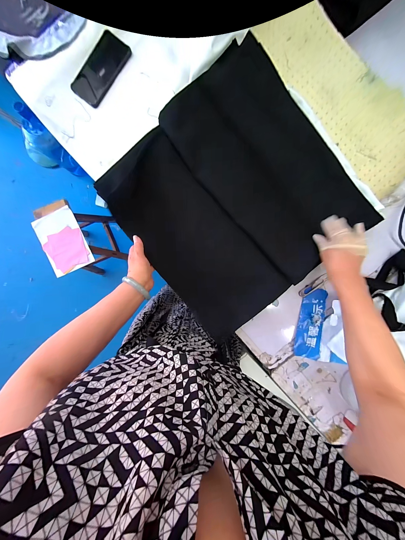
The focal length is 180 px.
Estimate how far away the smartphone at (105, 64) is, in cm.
45.6
